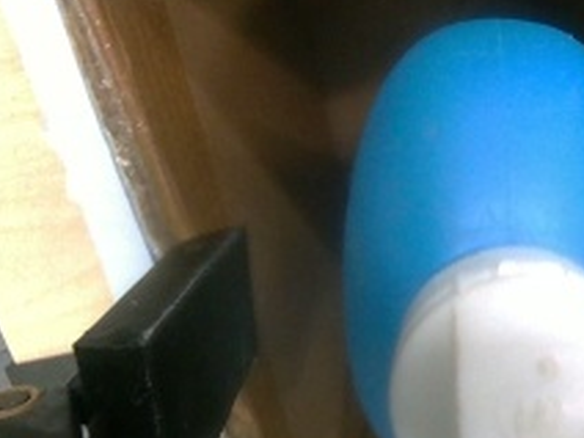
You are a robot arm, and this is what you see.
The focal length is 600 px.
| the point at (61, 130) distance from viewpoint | 30 cm |
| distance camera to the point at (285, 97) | 19 cm |
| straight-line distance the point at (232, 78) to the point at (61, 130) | 17 cm |
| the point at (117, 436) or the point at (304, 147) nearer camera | The point at (117, 436) |
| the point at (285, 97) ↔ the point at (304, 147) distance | 2 cm |
